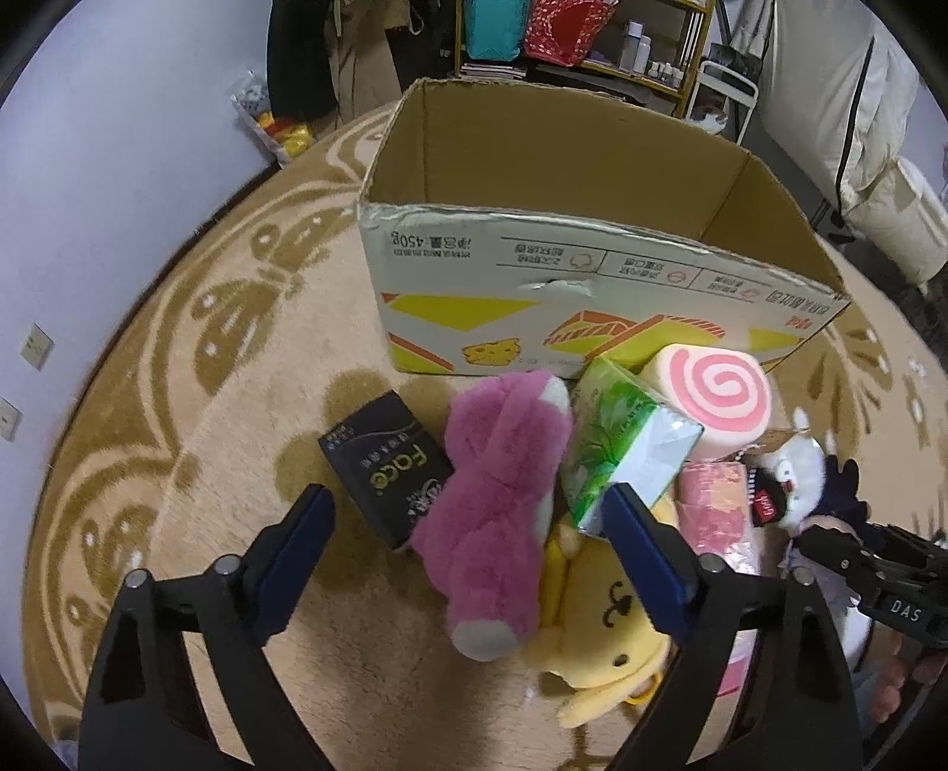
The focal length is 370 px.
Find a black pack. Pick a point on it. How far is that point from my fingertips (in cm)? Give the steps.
Where the fingertips would meet: at (468, 482), depth ≈ 13.1 cm
Black pack: at (384, 468), depth ≈ 15.4 cm
Forward = object depth - fingertip depth = 15.4 - 13.1 = 2.3 cm
Right of the fingertips ≈ -3.6 cm
Down from the fingertips ≈ 0.1 cm
Straight-line distance = √(forward² + right² + down²) = √(2.3² + (-3.6)² + 0.1²) = 4.3 cm
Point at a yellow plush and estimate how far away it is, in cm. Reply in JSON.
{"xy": [604, 629], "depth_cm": 10.9}
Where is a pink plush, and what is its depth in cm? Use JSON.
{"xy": [497, 475], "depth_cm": 11.8}
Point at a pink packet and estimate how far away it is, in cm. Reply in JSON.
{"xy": [711, 497], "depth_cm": 15.8}
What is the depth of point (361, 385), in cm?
19.6
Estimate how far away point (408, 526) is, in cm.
14.2
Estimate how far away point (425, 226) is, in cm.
10.4
